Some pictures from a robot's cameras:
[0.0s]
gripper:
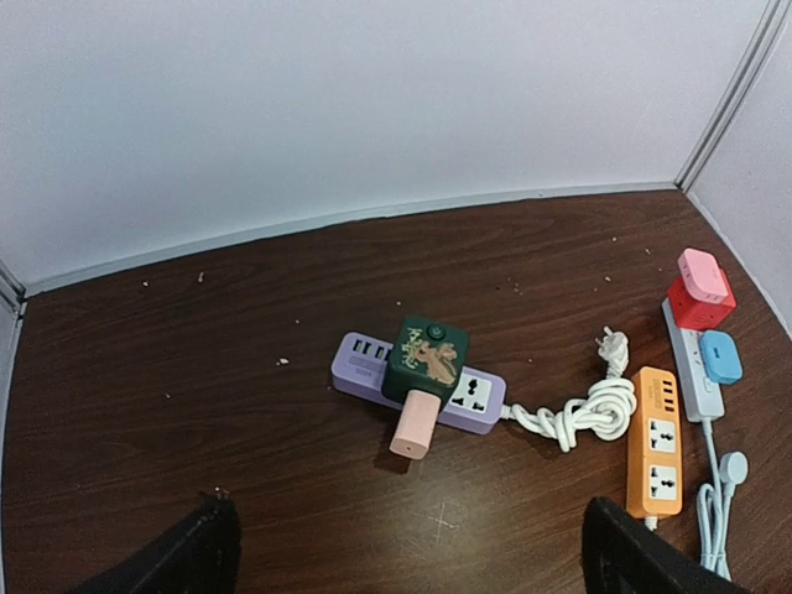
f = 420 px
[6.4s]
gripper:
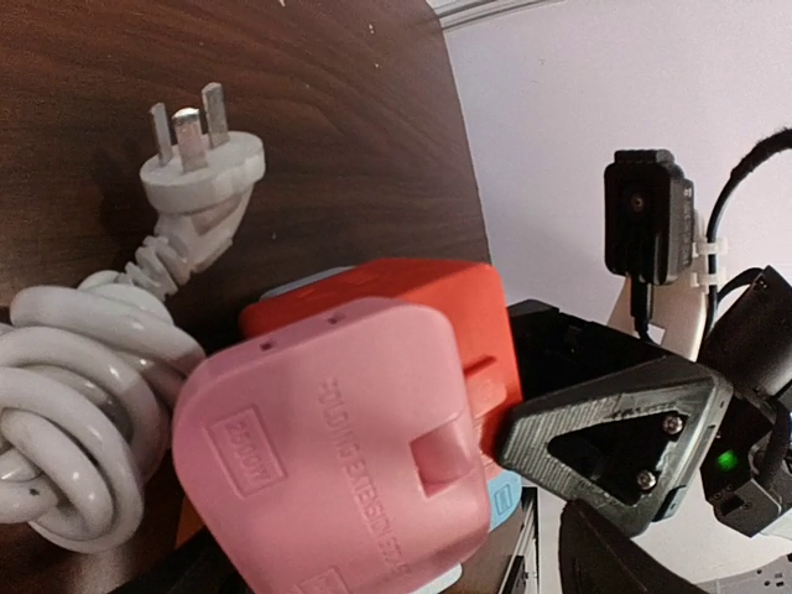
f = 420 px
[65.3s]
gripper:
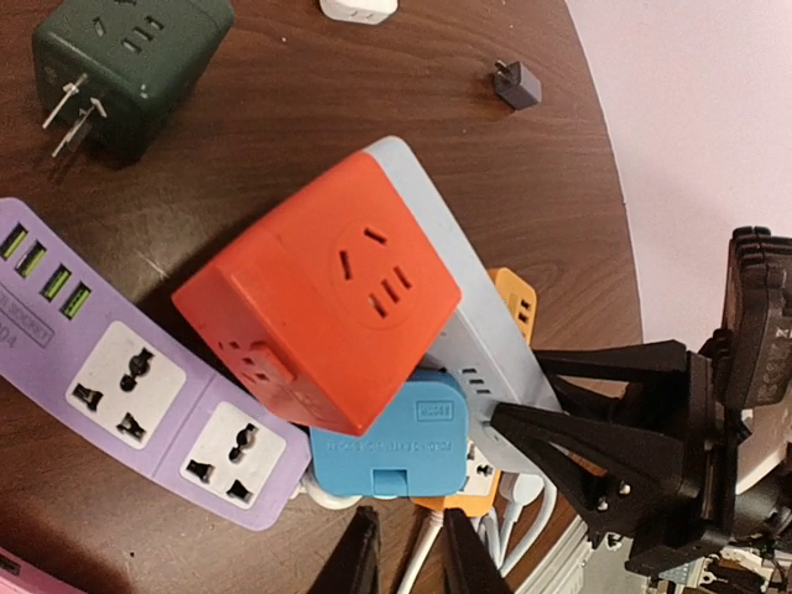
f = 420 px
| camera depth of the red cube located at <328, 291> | 4.0 in. |
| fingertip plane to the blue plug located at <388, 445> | 2.4 in. |
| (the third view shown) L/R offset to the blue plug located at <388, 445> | Left 0.4 in. |
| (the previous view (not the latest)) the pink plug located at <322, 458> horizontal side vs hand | Left. |
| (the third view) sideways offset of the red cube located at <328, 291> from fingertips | Left 0.8 in. |
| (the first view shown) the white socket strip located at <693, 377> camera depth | 15.7 in. |
